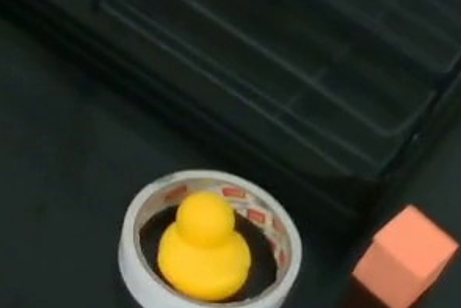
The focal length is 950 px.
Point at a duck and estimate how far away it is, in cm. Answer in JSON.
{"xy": [204, 258], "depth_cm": 49.7}
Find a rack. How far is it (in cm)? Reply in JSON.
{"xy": [250, 25], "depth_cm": 65.0}
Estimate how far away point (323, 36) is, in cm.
66.8
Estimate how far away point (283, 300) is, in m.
0.527
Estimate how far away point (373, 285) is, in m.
0.549
